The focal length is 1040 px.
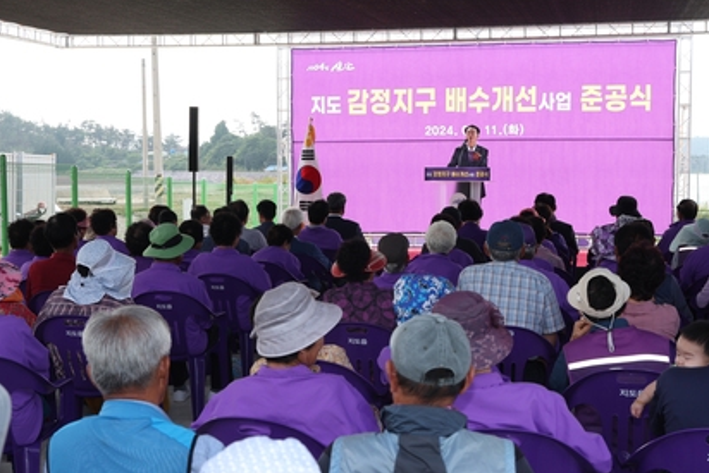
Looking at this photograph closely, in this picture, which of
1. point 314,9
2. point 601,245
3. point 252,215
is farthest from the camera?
point 252,215

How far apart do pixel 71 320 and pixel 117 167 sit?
129 feet

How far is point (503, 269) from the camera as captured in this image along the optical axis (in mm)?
4944

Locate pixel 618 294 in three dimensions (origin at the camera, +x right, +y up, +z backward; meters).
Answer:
(1.02, -0.23, -4.00)

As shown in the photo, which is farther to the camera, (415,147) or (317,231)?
(415,147)

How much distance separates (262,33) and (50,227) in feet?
36.7

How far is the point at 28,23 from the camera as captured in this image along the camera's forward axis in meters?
16.2

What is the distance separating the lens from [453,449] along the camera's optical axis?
2.09 meters

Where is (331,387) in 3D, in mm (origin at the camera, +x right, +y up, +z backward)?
(-66, -432, -2951)

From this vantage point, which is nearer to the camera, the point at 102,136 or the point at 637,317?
the point at 637,317

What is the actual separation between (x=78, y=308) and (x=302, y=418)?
83.1 inches

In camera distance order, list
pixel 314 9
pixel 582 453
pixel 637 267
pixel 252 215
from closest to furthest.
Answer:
pixel 582 453 < pixel 637 267 < pixel 314 9 < pixel 252 215

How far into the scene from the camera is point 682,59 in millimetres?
15049

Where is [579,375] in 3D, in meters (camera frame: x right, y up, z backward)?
(0.81, -0.50, -3.72)

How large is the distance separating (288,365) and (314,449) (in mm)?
431

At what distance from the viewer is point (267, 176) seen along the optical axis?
3311 centimetres

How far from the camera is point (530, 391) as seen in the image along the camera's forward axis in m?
2.79

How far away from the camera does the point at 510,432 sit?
2.74m

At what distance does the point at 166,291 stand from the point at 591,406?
2.64 metres

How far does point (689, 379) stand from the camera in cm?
292

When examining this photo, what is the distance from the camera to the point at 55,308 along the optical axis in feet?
15.5

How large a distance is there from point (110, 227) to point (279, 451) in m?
6.18

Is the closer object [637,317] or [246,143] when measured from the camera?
[637,317]
